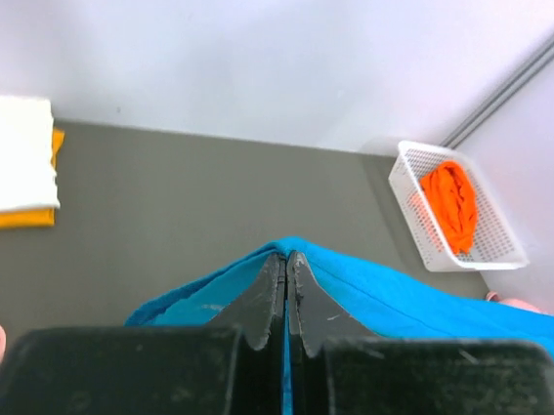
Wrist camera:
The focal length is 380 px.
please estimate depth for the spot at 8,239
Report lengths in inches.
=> Depth: 21.5 inches.
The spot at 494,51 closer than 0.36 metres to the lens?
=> Nope
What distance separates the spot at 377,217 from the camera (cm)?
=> About 90.1 centimetres.
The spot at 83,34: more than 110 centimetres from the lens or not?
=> Nope
